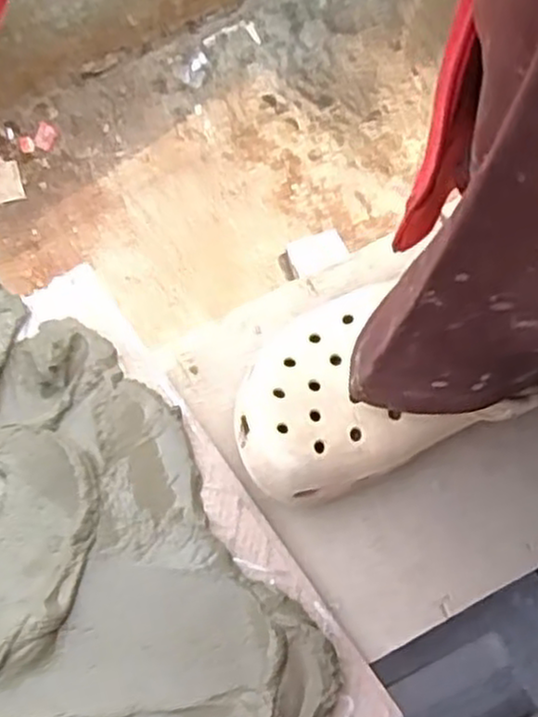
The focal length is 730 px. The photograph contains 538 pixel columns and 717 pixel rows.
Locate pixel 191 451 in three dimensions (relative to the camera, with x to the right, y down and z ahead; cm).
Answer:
(-4.7, 5.8, 44.6)

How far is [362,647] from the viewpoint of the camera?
417mm

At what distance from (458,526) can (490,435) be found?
64 millimetres

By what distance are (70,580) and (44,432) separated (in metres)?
0.091

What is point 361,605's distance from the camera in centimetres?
42.9

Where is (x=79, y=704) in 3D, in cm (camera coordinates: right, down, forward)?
(-10.8, 19.6, 37.7)

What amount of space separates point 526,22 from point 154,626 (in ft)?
1.084

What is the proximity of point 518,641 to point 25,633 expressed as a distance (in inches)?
13.11

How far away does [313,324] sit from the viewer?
0.466 metres

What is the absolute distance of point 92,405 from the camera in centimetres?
44.3

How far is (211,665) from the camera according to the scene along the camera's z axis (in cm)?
39.3

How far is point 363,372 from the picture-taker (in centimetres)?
37.5

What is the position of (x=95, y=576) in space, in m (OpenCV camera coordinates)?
(-0.102, 0.127, 0.406)

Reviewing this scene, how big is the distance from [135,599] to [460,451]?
0.741ft

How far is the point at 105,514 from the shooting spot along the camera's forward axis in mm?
416

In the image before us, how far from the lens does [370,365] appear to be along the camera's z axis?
36.7 cm

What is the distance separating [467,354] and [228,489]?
0.543 feet

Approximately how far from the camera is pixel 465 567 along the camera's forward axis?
0.442 m
